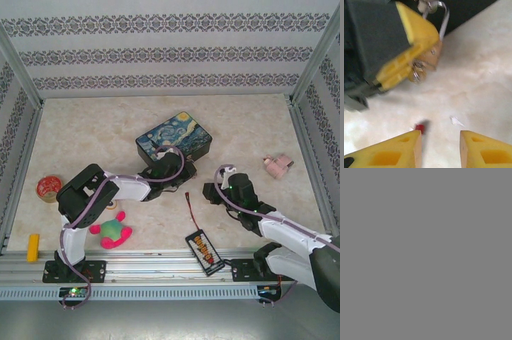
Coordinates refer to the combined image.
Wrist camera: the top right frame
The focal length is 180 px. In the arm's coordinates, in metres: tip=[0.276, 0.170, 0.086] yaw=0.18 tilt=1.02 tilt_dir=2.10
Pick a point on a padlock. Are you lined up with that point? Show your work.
Padlock: pixel (431, 55)
Spot straight below the gripper: (483, 148)
Gap right in the image ≈ -0.016 m
Gap up in the image ≈ 0.065 m
Image right, in the arm's axes = (cos(yaw), sin(yaw)) = (cos(0.18), sin(0.18)) = (0.984, 0.179)
Image up, in the arm's axes = (-sin(yaw), cos(yaw)) = (-0.179, 0.984)
Move = gap right * image right + gap up * image up = -0.016 * (0.984, 0.179) + 0.065 * (-0.179, 0.984) = (-0.027, 0.061) m
Target = tip + move = (0.276, 0.170) + (-0.027, 0.061) = (0.249, 0.231) m
Distance to move = sqrt((-0.027)^2 + 0.061^2) = 0.067 m
Lined up (within 0.02 m)? 0.067 >= 0.02, so no
